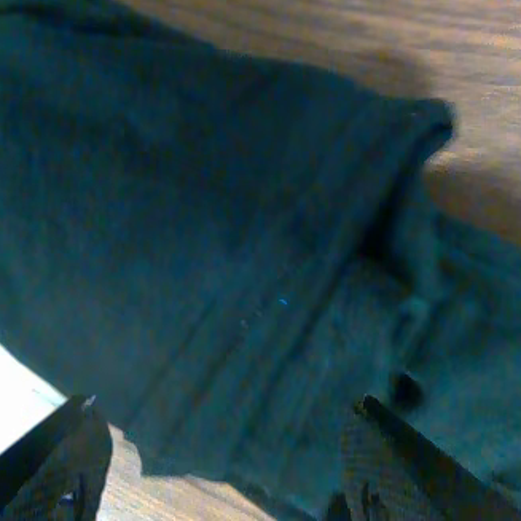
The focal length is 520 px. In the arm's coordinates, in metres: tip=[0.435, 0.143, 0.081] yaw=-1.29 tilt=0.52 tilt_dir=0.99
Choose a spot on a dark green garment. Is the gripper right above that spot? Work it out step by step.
Dark green garment: pixel (136, 191)
Spot straight below the gripper: (285, 354)
Gap right in the image ≈ -0.046 m
Gap up in the image ≈ 0.045 m
Image right, in the arm's axes = (cos(yaw), sin(yaw)) = (cos(-1.29), sin(-1.29)) = (0.277, -0.961)
Image up, in the arm's axes = (-sin(yaw), cos(yaw)) = (0.961, 0.277)
Move = gap right * image right + gap up * image up = -0.046 * (0.277, -0.961) + 0.045 * (0.961, 0.277) = (0.031, 0.057) m
New position = tip + move = (0.435, 0.143) + (0.031, 0.057) = (0.466, 0.200) m
Distance to move = sqrt(0.031^2 + 0.057^2) = 0.065 m
Lined up (within 0.02 m)? 0.065 >= 0.02, so no
